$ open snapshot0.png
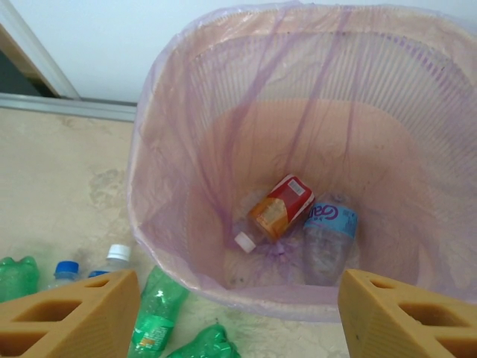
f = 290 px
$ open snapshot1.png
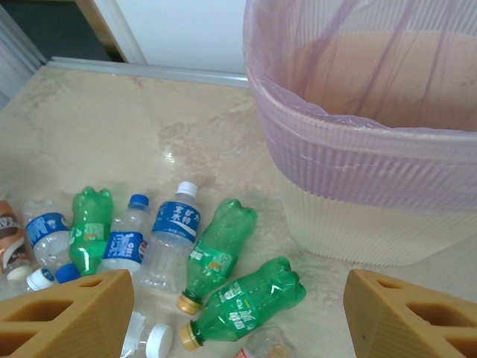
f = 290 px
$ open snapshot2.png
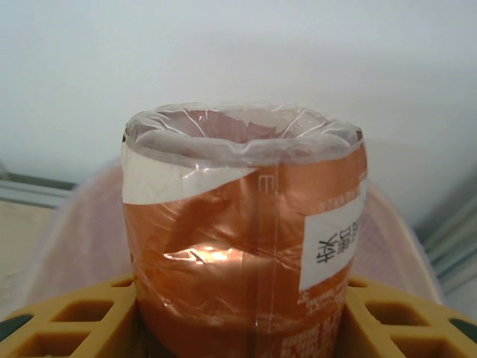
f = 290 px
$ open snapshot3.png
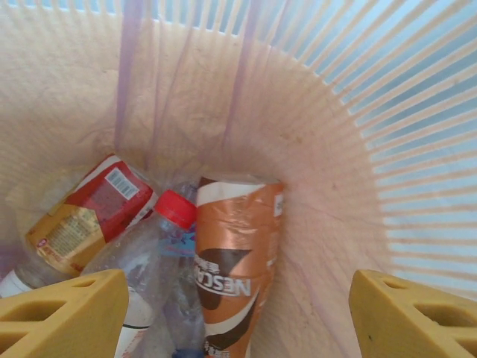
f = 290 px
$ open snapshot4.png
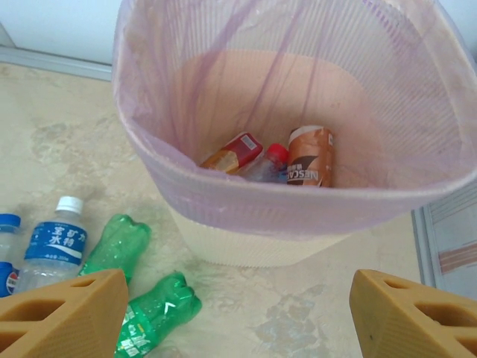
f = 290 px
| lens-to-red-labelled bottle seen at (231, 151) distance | 43.8 cm |
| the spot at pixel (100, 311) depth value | 7.8 cm |
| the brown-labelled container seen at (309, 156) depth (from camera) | 38.1 cm |
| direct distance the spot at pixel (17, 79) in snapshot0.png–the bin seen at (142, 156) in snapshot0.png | 75.6 cm |
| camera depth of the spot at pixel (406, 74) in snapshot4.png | 27.1 cm |
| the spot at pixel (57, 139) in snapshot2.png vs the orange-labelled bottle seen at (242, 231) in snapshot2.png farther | the spot at pixel (57, 139) in snapshot2.png |
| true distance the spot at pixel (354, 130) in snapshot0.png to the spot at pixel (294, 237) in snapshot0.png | 18.4 cm |
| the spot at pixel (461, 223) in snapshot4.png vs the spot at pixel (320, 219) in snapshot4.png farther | the spot at pixel (461, 223) in snapshot4.png |
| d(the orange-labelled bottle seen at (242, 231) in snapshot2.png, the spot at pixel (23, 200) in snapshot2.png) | 66.3 cm |
